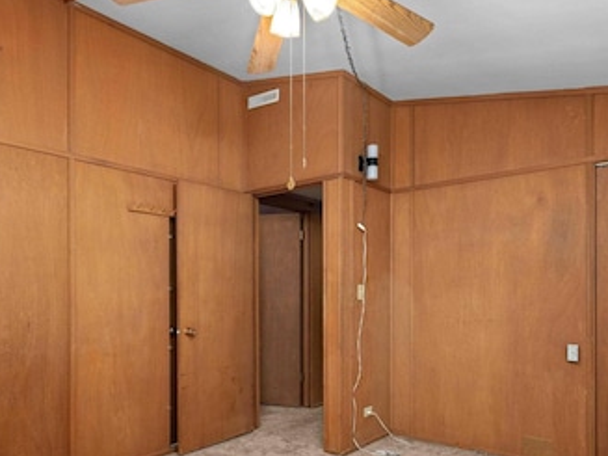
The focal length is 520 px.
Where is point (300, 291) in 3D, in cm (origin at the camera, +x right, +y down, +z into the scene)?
(-5, 69, 550)

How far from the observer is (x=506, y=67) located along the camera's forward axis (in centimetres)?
359

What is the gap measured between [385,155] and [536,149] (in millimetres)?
1142

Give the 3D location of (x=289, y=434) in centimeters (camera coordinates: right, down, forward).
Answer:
(-13, 176, 424)

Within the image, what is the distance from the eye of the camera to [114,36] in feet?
11.7

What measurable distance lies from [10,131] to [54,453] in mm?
1923

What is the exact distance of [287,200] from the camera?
5340mm

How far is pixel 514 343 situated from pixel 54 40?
12.1 ft

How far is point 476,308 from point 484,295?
115 mm

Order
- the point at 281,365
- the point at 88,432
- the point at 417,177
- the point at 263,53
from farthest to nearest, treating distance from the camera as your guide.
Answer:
the point at 281,365 > the point at 417,177 > the point at 88,432 > the point at 263,53

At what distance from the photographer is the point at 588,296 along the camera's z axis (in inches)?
141

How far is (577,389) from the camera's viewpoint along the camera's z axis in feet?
11.6

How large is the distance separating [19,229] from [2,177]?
0.30 metres

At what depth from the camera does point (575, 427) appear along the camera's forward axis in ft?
11.5

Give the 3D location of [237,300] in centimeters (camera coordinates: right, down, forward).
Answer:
(-56, 61, 424)

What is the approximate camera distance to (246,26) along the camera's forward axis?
11.5 ft

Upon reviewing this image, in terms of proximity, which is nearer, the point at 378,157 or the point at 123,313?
the point at 123,313

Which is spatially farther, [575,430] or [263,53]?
[575,430]

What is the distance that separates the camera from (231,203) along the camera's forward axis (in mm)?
4297

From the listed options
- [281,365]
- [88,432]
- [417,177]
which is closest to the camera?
[88,432]

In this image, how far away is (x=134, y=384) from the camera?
3.47 m

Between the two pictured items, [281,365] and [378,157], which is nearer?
[378,157]

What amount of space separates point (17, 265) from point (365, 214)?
8.16 ft
